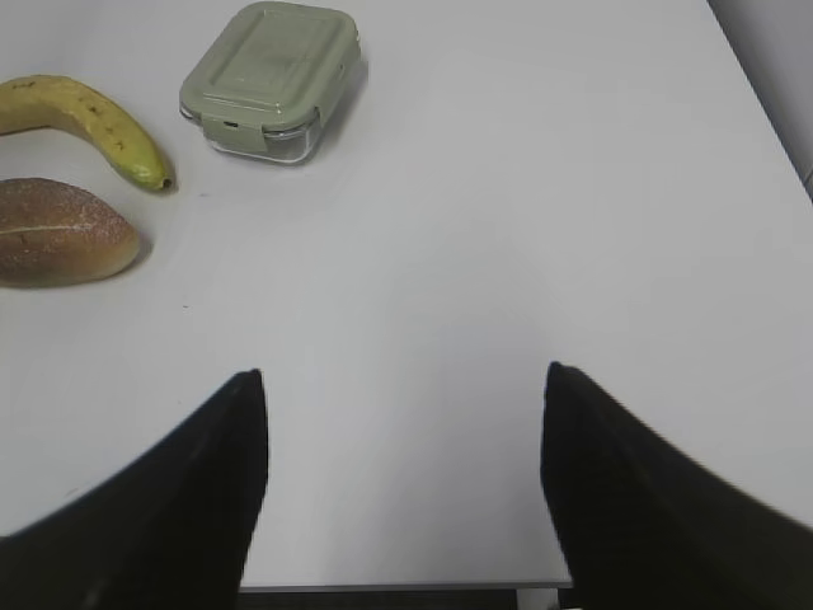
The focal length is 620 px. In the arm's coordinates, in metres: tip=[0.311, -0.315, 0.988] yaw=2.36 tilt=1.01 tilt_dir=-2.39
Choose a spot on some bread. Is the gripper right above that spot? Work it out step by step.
Bread: at (64, 231)
Spot straight below the gripper: (368, 585)
Offset right in the image ≈ -0.188 m
Offset up in the image ≈ 0.192 m
Image right, in the arm's axes = (cos(yaw), sin(yaw)) = (cos(2.36), sin(2.36)) = (-0.710, 0.704)
Image up, in the arm's axes = (-sin(yaw), cos(yaw)) = (-0.704, -0.710)
Move = offset right × image right + offset up × image up = -0.188 × (-0.710, 0.704) + 0.192 × (-0.704, -0.710) = (-0.002, -0.269) m
New position = tip + move = (0.311, -0.315) + (-0.002, -0.269) = (0.309, -0.584) m
Distance to move = √((-0.002)² + (-0.269)²) = 0.269 m
Lined up (within 0.02 m)? 0.269 ≥ 0.02, so no
